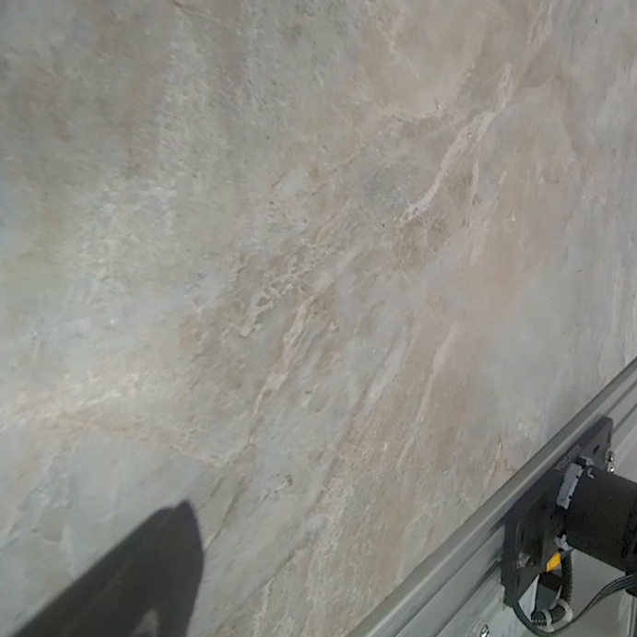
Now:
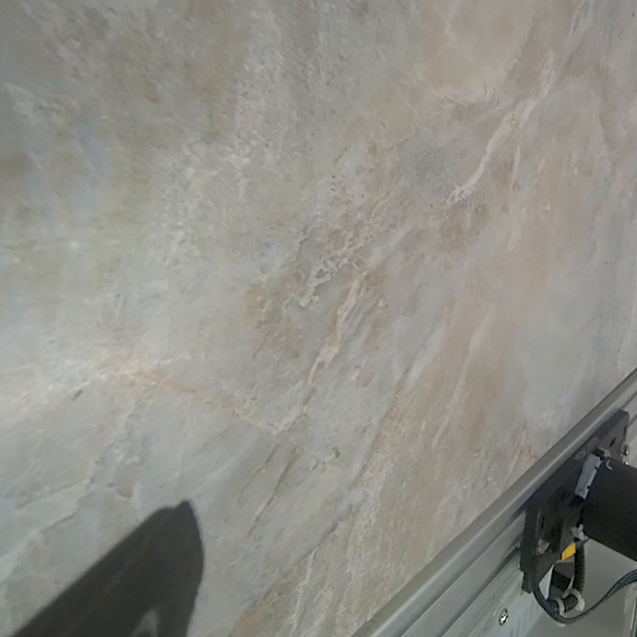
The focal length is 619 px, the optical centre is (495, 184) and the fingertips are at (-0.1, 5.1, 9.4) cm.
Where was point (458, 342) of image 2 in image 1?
[420, 360]
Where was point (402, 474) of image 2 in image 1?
[364, 497]
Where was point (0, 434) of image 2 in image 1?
out of view
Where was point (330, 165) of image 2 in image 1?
[267, 191]
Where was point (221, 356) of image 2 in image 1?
[155, 391]
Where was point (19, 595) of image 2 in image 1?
out of view
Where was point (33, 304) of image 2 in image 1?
out of view
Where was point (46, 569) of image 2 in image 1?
out of view
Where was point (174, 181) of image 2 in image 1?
[92, 218]
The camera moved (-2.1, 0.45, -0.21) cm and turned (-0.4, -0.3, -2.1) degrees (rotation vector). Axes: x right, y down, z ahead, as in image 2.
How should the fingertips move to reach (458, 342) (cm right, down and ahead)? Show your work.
Same point in image 1: (420, 360)
Lens distortion: small
Corrected for the turn = (420, 360) rotated by (0.4, 0.3, 2.1) degrees = (417, 352)
Disparity in x = 417 - 458 = -41 px
Pixels from centre = 417 - 495 = -78 px
Depth = (focal length × move right - pixels from centre × move ahead) / disparity = (619 × (-2.1) - (-78) × (-0.21)) / (-41) = (-1299.9 - 16.38) / (-41) = -1316.28 / (-41) = 32.1 cm
Right of the camera ≈ -1.9 cm
Down from the camera ≈ 7.7 cm
From the fingertips = (right, down, depth) - fingertips = (-1.9, 7.7, 32.1) - (-0.1, 5.1, 9.4) = (-1.8, 2.6, 22.7) cm
Between the fingers? no
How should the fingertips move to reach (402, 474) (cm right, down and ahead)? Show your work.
Same point in image 1: (364, 497)
Lens distortion: small
Corrected for the turn = (364, 497) rotated by (0.4, 0.3, 2.1) degrees = (357, 486)
Disparity in x = 357 - 402 = -45 px
Pixels from centre = 357 - 495 = -138 px
Depth = (focal length × move right - pixels from centre × move ahead) / disparity = (619 × (-2.1) - (-138) × (-0.21)) / (-45) = (-1299.9 - 28.98) / (-45) = -1328.88 / (-45) = 29.5 cm
Right of the camera ≈ -4.4 cm
Down from the camera ≈ 12.9 cm
From the fingertips = (right, down, depth) - fingertips = (-4.4, 12.9, 29.5) - (-0.1, 5.1, 9.4) = (-4.3, 7.8, 20.1) cm
Between the fingers? no
